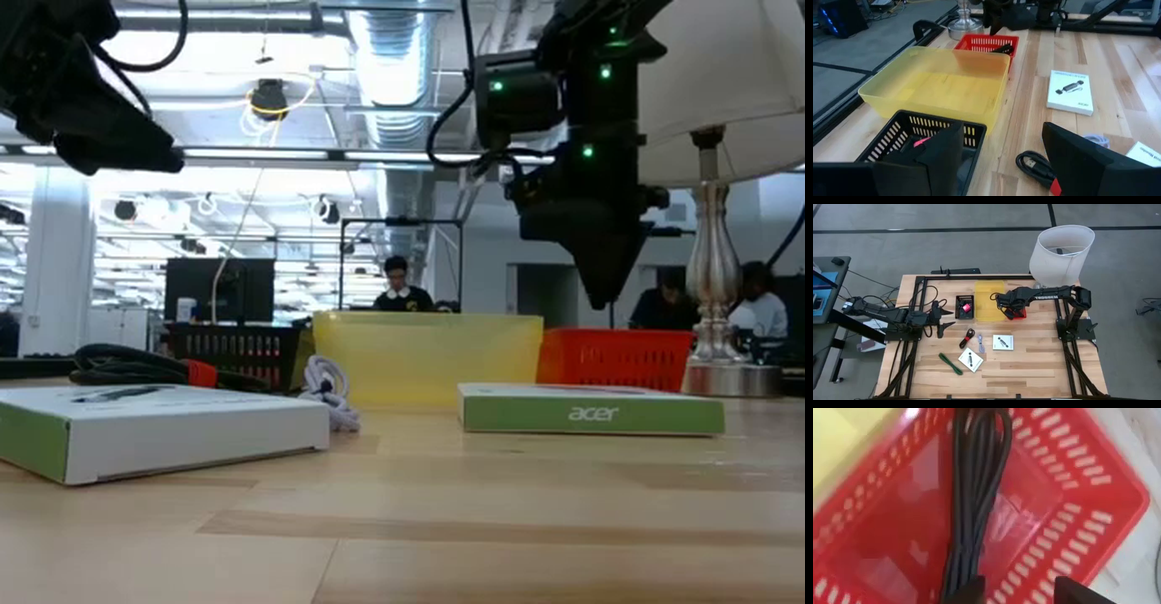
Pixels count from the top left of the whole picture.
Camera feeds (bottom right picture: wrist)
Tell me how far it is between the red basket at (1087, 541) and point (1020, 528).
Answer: 4cm.
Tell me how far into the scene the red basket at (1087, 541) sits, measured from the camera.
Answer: 17cm.
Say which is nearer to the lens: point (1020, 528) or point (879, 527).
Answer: Point (879, 527).
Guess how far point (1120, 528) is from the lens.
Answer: 16cm.
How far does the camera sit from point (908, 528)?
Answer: 18cm.
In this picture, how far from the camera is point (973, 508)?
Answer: 16cm.
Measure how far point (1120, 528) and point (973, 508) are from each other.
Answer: 8cm.
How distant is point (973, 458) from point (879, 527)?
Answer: 6cm.
